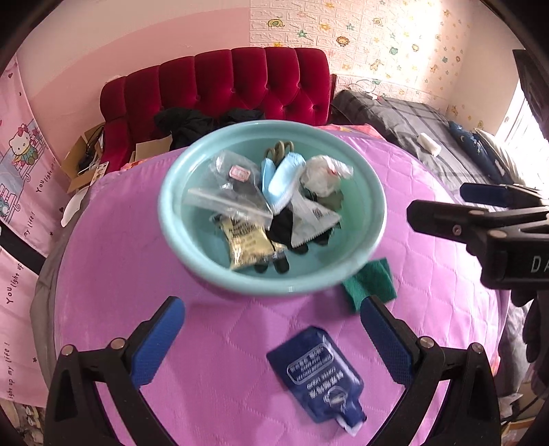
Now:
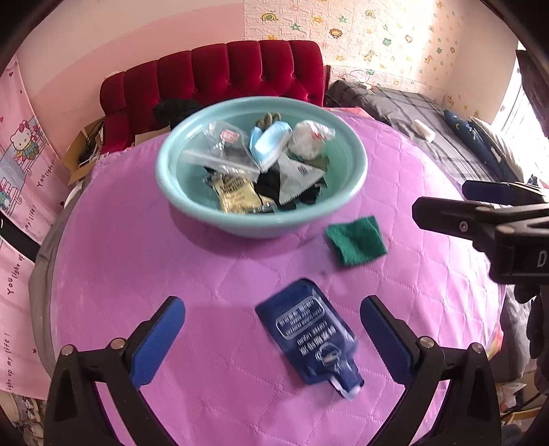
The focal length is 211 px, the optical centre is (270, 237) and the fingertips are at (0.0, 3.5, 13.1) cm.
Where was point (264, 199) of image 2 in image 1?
[277, 246]
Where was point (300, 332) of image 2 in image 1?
[309, 377]
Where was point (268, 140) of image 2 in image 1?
[282, 179]
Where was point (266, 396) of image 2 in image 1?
[276, 433]
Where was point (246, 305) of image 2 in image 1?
[258, 351]
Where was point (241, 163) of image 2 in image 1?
[251, 205]
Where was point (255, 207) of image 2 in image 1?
[267, 254]
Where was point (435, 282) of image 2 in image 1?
[440, 321]
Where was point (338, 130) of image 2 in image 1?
[355, 166]
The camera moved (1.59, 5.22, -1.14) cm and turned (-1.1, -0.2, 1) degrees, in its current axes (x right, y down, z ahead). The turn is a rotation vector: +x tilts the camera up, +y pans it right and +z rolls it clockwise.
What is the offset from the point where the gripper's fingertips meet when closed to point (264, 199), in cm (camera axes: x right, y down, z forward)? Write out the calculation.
Match in image 1: (277, 246)
Lens distortion: small
Without the rotation = (277, 246) rotated by (1.1, 0.2, -1) degrees = (278, 242)
Disparity in y = 242 − 199 = 43 px
Pixels from centre = 242 − 237 = 5 px
Depth = (focal length × move down − pixels from centre × move ahead) ÷ disparity = (211 × 5.22 − 5 × (-1.14)) ÷ 43 = (1101.42 − (-5.7)) ÷ 43 = 1107.12 ÷ 43 = 25.7 cm
Right of the camera = (x − centre x) × depth ÷ focal length = (264 − 270) × 25.7 ÷ 211 = -0.7 cm
Down from the camera = (y − centre y) × depth ÷ focal length = (199 − 237) × 25.7 ÷ 211 = -4.6 cm
Offset = (right, down, depth) − fingertips = (-0.7, -4.6, 25.7) − (0.0, 3.5, 13.1) = (-0.7, -8.1, 12.6) cm
Would closing now pinch that exact spot? no
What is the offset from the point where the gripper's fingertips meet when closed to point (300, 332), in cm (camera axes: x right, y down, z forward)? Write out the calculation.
Match in image 1: (309, 377)
Lens distortion: too large to triangulate
Estimated depth ≈ 21.7 cm
Right of the camera ≈ 3.3 cm
Down from the camera ≈ 10.6 cm
Offset = (right, down, depth) − fingertips = (3.3, 10.6, 21.7) − (0.0, 3.5, 13.1) = (3.3, 7.1, 8.6) cm
Would closing now pinch that exact spot? no
